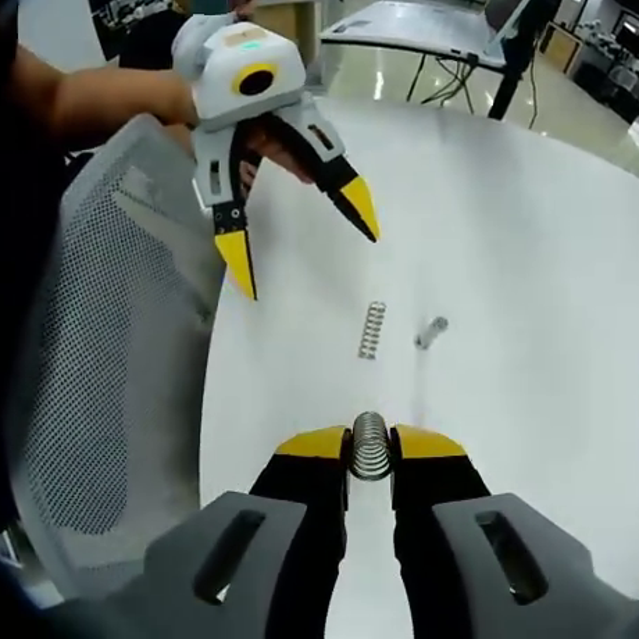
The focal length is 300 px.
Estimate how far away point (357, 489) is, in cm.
21.5
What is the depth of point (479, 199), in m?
0.348
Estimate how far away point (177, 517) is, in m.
0.183
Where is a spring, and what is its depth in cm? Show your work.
Position in the image: (374, 318)
Opposite edges: (365, 359), (378, 302)
Span in the image = sqrt((378 - 365)^2 + (359 - 302)^2) = 58 px
Real span ≈ 5.6 cm
Distance = focal length * real span / span in the image = 300 * 5.6 / 58 = 29.0 cm
